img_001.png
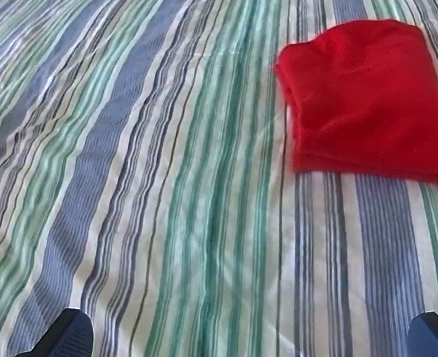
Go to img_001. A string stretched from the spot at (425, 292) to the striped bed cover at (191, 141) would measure 286mm.
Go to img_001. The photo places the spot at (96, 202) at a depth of 396mm.
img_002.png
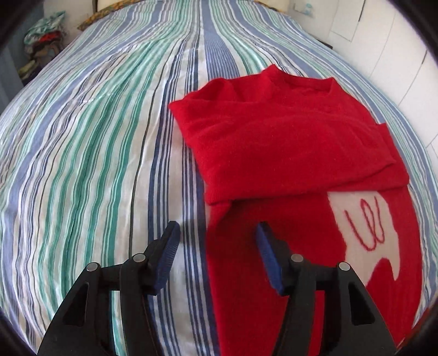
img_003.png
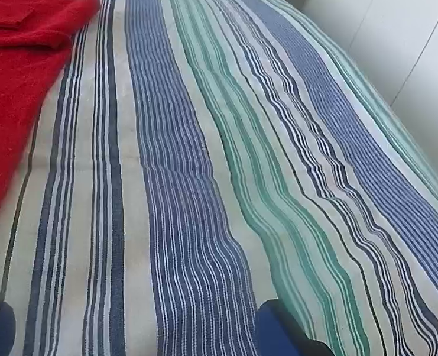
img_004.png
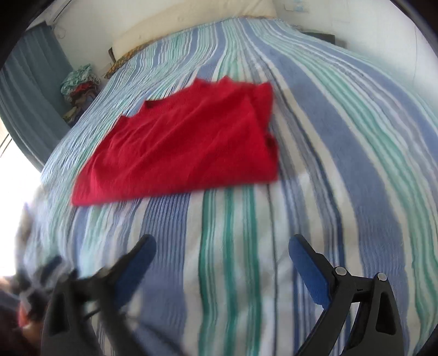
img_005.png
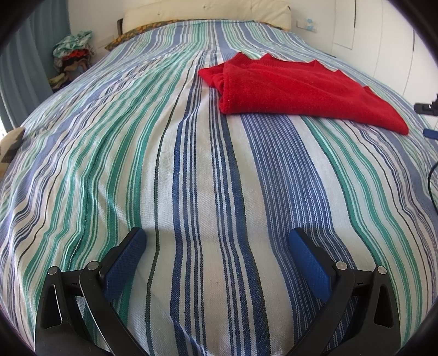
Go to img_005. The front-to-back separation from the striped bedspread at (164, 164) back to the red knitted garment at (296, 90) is 34mm.
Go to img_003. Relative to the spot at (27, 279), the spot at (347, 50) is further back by 1227mm.
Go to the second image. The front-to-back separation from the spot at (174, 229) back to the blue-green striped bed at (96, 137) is 50mm.
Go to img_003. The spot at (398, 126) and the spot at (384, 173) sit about 103mm from each other.
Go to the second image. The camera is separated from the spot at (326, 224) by 124mm.
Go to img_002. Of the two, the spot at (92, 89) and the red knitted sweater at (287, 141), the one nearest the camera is the red knitted sweater at (287, 141).
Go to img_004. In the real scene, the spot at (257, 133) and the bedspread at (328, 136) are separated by 86mm, point to point.
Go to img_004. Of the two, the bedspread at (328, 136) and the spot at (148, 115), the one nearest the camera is the bedspread at (328, 136).
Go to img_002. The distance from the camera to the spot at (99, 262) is 96mm.
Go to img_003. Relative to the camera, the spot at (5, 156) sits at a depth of 198mm.
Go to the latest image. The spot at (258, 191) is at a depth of 100mm.
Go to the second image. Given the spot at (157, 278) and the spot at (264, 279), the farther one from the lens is the spot at (264, 279).
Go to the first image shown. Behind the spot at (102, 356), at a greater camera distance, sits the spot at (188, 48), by 260mm.
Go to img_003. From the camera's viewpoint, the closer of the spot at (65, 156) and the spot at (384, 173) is the spot at (65, 156).
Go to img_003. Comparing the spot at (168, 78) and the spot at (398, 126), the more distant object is the spot at (398, 126).
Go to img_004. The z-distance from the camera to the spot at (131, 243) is 154mm.
